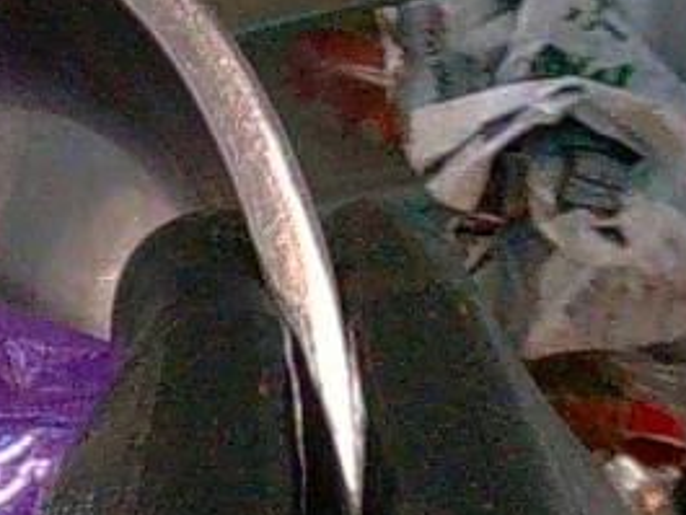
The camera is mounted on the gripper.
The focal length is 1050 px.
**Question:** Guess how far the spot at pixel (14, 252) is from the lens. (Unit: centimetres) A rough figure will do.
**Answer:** 14

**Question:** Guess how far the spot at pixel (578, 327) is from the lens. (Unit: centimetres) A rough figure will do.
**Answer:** 35

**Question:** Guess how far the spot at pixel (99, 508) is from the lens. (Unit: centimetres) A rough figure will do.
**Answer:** 6

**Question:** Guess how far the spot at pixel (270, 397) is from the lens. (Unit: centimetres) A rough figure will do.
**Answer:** 7

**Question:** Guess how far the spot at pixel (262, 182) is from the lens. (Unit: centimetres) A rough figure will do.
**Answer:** 9

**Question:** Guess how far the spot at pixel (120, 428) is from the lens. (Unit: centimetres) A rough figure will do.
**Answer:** 7

